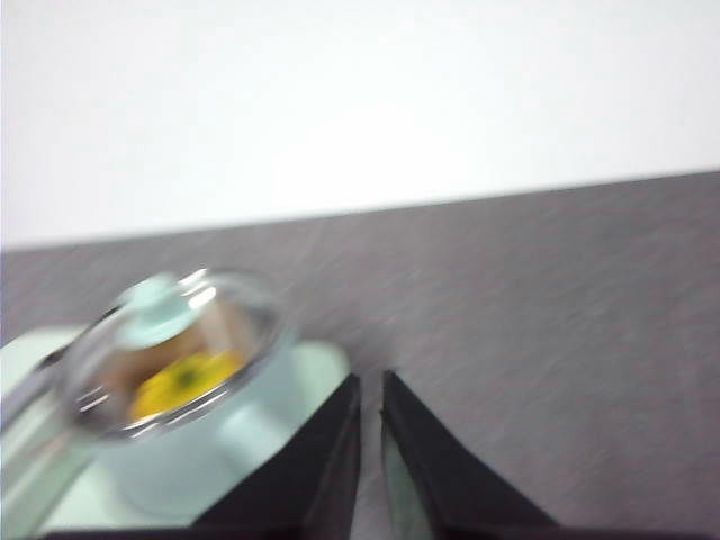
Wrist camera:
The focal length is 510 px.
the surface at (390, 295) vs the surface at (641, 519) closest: the surface at (641, 519)
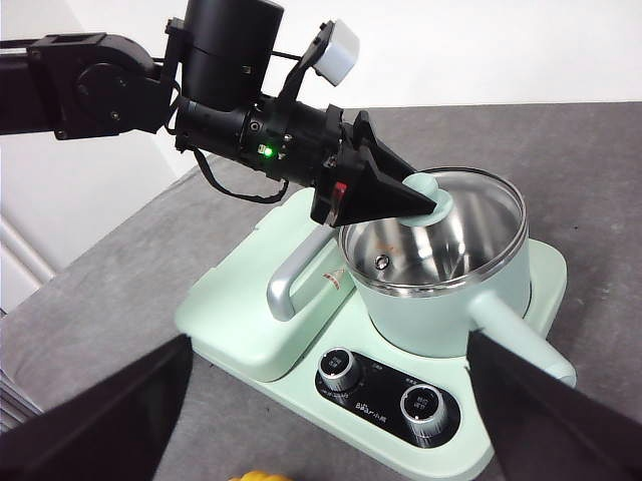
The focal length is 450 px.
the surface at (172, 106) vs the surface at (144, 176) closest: the surface at (172, 106)
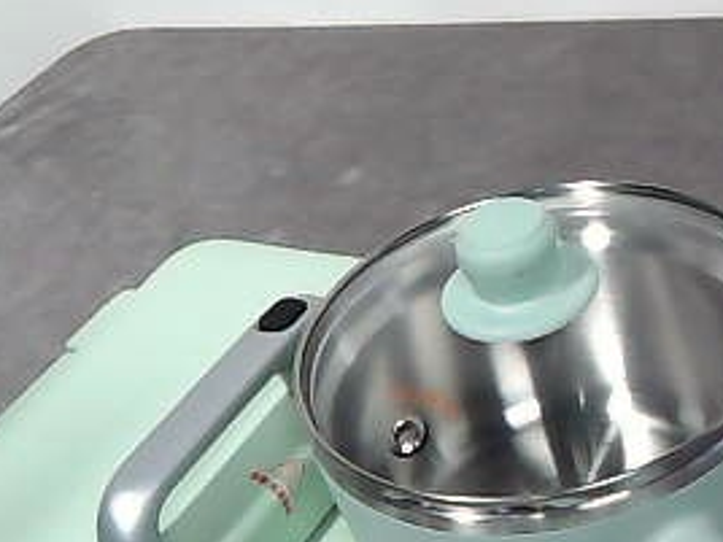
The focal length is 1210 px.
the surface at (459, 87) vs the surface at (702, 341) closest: the surface at (702, 341)
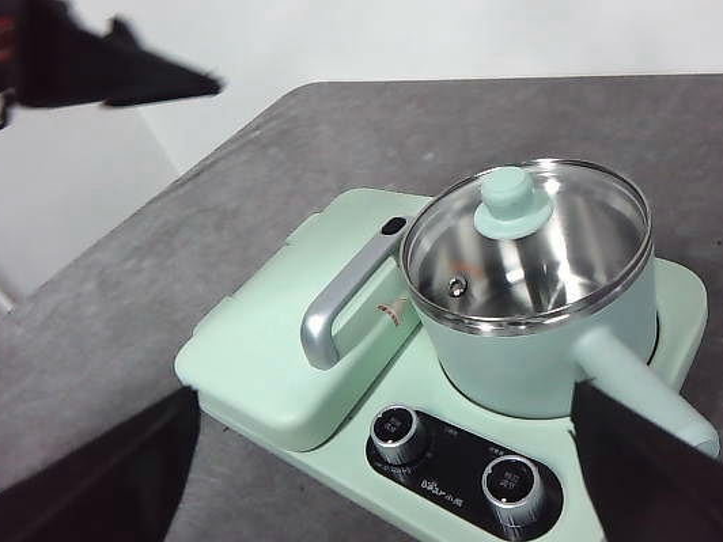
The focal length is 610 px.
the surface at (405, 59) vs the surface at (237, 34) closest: the surface at (405, 59)
